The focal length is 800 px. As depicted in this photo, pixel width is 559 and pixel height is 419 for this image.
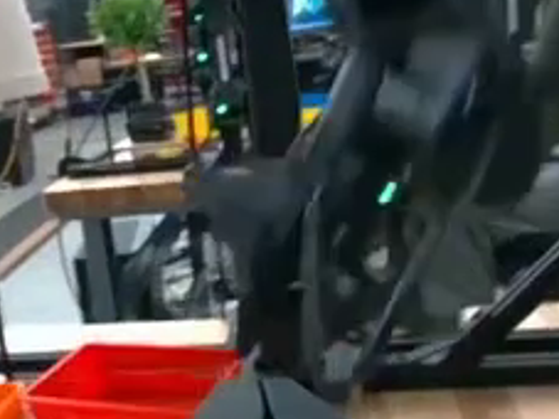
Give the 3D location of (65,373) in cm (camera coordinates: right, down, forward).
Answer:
(-17.6, 13.4, 63.1)

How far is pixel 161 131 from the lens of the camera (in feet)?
7.005

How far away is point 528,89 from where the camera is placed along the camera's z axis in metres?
0.443

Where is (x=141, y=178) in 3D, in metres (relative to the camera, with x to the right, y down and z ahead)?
(-0.320, -0.069, 1.823)

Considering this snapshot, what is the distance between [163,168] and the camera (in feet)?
6.210

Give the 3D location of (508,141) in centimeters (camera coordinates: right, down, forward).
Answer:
(11.9, -3.5, 43.9)

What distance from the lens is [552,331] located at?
737 mm

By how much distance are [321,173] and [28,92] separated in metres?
0.232

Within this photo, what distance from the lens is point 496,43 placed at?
439 mm

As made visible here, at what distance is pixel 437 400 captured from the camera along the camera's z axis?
0.668 meters

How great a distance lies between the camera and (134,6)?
2.291m

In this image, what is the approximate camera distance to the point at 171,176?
182.6cm

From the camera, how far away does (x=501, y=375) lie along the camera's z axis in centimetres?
68.4
